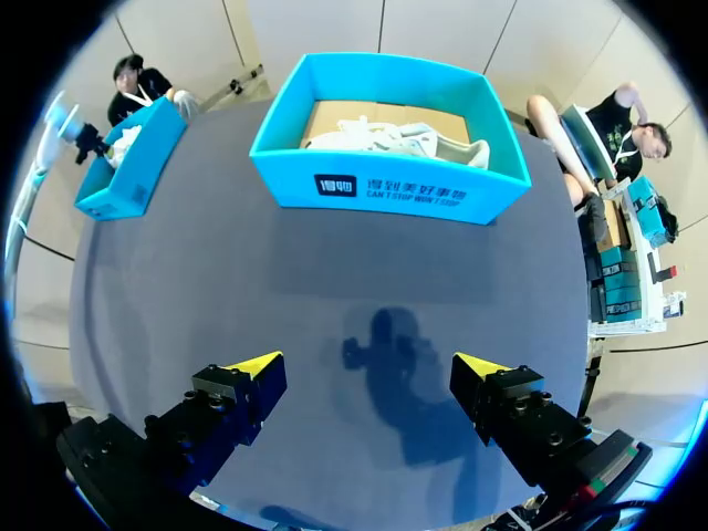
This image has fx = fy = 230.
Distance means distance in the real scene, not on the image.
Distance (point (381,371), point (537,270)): 13.6 inches
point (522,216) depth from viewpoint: 15.4 inches
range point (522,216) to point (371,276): 13.2 inches
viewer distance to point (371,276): 13.9 inches
